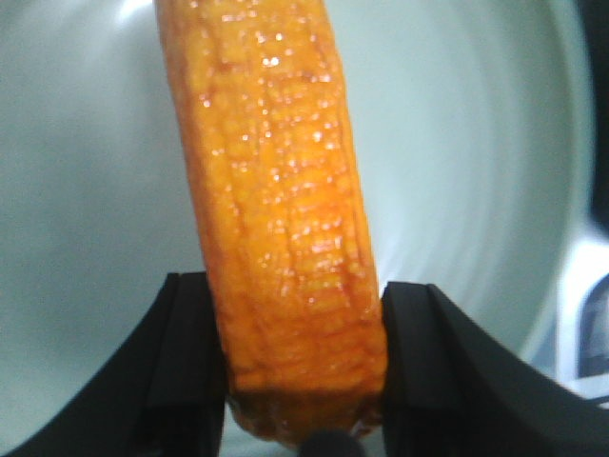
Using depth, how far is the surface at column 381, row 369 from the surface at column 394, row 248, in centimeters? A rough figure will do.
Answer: 6
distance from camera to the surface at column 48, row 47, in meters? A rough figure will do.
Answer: 0.13
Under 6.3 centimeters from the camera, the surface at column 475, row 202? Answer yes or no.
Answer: no
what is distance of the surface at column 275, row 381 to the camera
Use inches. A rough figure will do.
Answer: 3
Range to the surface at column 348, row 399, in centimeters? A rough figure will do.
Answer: 9
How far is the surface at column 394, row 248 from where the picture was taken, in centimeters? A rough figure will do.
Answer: 15
